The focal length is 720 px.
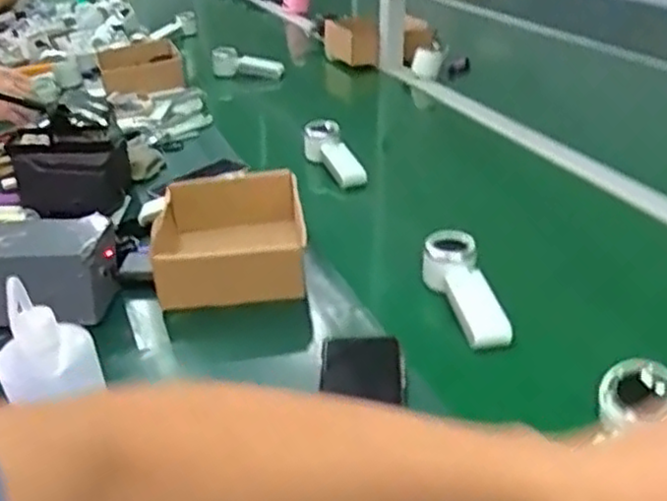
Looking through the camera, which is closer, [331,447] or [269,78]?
[331,447]

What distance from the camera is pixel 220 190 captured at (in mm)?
953

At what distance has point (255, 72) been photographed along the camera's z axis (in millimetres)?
1570

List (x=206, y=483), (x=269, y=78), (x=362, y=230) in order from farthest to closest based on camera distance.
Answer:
(x=362, y=230)
(x=269, y=78)
(x=206, y=483)

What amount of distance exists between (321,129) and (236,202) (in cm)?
24.0

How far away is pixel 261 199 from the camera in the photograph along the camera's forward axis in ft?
3.126

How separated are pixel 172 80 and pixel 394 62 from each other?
473mm

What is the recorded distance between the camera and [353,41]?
163.9 centimetres

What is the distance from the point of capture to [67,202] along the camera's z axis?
1.029m

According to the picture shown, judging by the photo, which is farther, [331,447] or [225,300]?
[225,300]

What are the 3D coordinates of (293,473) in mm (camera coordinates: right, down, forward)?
(-19, 108, 339)

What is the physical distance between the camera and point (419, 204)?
1787mm

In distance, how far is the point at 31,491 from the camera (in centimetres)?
29.0

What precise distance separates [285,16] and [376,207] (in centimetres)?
75.8

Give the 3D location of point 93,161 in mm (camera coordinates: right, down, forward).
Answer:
(-346, -128, 1022)

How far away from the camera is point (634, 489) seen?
1.136 ft

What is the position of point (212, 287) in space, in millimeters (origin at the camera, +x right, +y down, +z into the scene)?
(-139, 43, 810)

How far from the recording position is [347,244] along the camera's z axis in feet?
5.844

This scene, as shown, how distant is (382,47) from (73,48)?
0.753m

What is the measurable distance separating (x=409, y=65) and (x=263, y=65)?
0.309 meters

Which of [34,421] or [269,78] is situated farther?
[269,78]

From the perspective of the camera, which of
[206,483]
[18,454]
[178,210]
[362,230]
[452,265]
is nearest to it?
[18,454]

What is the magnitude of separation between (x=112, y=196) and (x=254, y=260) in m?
0.344
